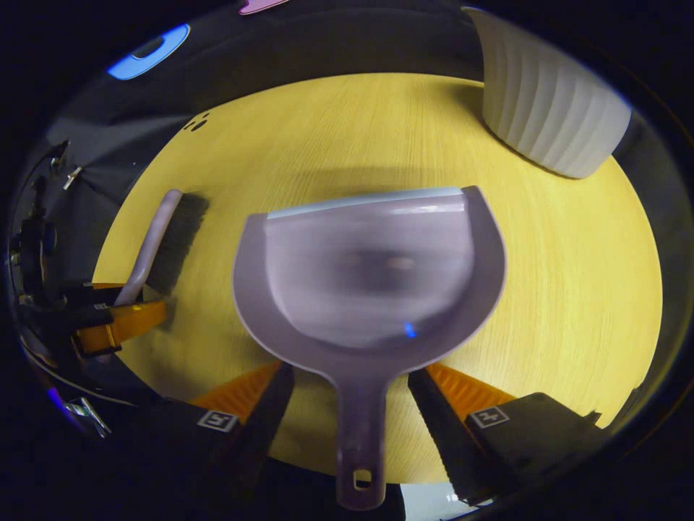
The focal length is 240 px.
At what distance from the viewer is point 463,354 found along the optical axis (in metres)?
0.130

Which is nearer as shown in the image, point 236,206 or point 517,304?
point 517,304

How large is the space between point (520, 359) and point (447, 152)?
21.7 cm

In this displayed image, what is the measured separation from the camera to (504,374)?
115 millimetres

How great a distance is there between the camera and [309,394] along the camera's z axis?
14.2 cm

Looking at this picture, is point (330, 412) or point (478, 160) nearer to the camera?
point (330, 412)

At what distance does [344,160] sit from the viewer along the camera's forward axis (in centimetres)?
21.3

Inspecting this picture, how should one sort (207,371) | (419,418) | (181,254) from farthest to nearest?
(181,254)
(207,371)
(419,418)

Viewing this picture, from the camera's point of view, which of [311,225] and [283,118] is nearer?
[311,225]

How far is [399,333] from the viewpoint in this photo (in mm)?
141

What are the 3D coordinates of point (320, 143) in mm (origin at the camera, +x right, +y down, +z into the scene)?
(-30, -151, 232)

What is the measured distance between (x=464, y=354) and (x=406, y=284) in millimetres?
69

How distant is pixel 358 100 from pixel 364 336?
0.338 meters

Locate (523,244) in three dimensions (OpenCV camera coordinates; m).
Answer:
(0.140, -0.016, 0.145)

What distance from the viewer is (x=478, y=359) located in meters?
0.126

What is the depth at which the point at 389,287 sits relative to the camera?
15.3 centimetres

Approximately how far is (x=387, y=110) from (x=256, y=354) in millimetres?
338

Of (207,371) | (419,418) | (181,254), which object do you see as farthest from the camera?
(181,254)

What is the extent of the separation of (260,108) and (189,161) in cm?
17.0

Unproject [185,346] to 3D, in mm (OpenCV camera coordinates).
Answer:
(-168, 100, 181)

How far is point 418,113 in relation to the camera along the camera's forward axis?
224mm

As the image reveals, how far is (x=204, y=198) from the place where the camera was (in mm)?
248

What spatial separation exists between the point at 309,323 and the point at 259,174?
0.196 meters
